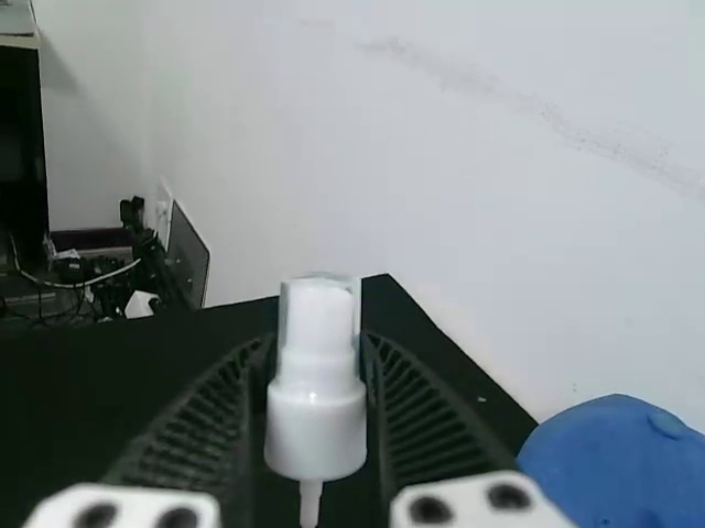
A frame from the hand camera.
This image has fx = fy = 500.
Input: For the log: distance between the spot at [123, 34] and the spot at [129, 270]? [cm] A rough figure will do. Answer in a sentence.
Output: The spot at [123, 34] and the spot at [129, 270] sit about 69 cm from each other.
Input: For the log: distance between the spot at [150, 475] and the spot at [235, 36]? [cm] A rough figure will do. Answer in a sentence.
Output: The spot at [150, 475] and the spot at [235, 36] sit about 101 cm from each other.
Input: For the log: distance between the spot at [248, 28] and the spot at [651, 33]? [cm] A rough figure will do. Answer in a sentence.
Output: The spot at [248, 28] and the spot at [651, 33] sit about 73 cm from each other.
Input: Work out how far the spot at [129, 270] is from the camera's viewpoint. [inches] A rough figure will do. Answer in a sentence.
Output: The depth of the spot at [129, 270] is 63 in.
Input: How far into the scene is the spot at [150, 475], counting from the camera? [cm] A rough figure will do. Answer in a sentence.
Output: The spot at [150, 475] lies at roughly 8 cm from the camera.
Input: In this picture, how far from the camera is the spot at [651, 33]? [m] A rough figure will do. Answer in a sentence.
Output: The distance from the camera to the spot at [651, 33] is 0.36 m.
